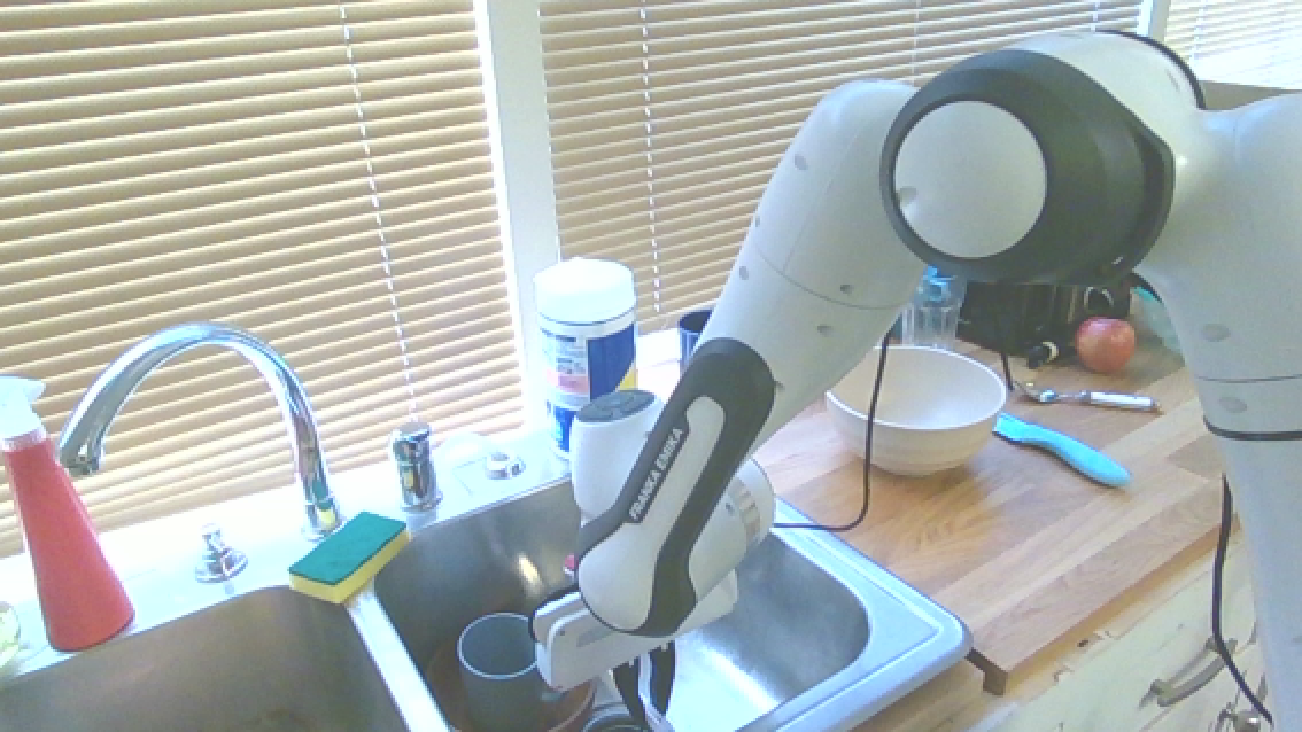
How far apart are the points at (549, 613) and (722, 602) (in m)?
0.175
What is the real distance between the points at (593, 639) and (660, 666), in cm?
9.3
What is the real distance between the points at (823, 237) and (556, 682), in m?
0.483
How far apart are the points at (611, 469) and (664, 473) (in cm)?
14.4
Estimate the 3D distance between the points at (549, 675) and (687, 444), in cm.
32.3
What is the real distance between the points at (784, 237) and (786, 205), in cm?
1.9
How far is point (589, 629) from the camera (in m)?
0.795
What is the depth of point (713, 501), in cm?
58.7
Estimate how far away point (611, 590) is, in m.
0.637
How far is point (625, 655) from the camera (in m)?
0.821
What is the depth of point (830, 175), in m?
0.509
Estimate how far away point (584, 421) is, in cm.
74.2
